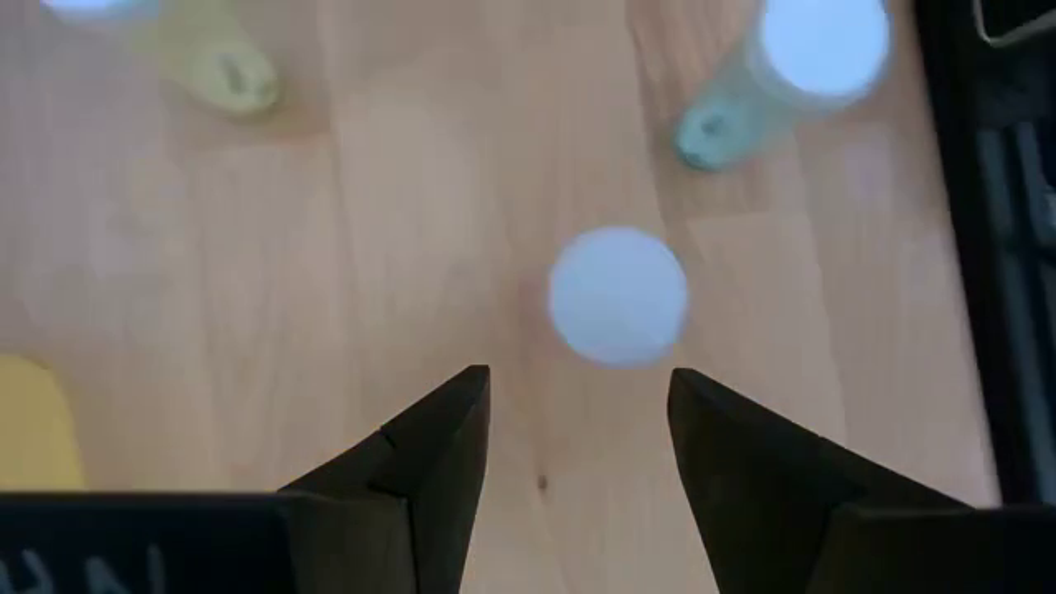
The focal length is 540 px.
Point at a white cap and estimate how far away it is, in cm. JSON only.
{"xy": [822, 35], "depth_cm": 10.4}
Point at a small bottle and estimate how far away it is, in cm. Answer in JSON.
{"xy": [801, 68], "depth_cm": 10.3}
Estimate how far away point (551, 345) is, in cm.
16.2
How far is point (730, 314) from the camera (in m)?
0.165
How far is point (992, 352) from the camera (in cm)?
16.8
